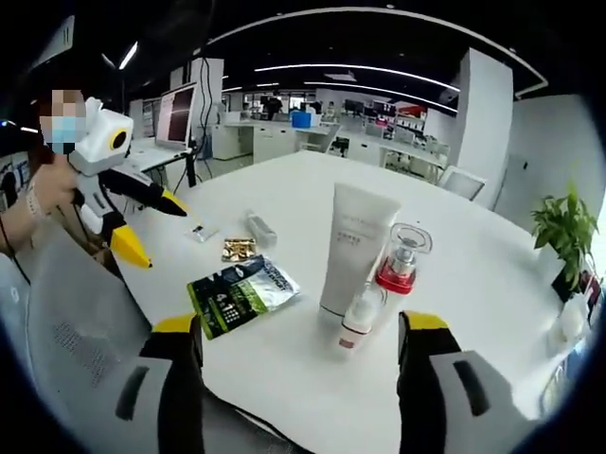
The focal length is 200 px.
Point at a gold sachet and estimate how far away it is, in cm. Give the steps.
Location: (239, 249)
Endpoints: (222, 250), (256, 250)
Apparent size = 256 − 222 = 34 px
Actual size ≈ 6.5 cm
Distance from the camera = focal length × actual size / apparent size = 200 × 6.5 / 34 = 38.2 cm
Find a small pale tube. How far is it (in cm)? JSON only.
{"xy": [260, 228], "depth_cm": 38.8}
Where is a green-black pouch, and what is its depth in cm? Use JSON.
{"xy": [239, 292], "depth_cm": 27.7}
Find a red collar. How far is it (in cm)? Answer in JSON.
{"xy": [396, 278], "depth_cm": 15.5}
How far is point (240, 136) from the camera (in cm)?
341.1
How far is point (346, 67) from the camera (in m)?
3.767
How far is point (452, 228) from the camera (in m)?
0.508
